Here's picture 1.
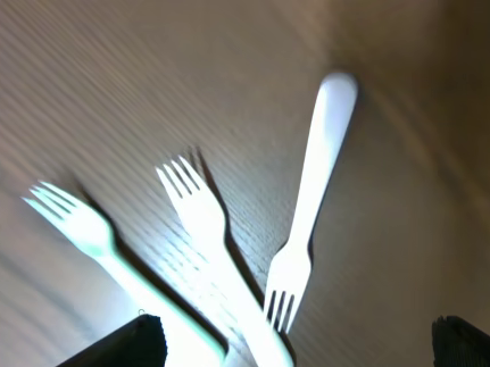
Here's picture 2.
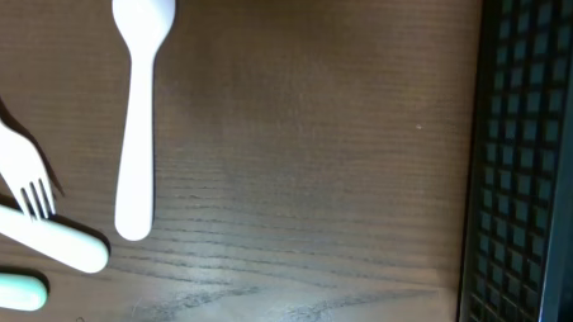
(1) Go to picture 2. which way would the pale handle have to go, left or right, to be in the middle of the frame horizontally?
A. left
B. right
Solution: B
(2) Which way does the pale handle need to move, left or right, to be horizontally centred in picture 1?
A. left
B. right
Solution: A
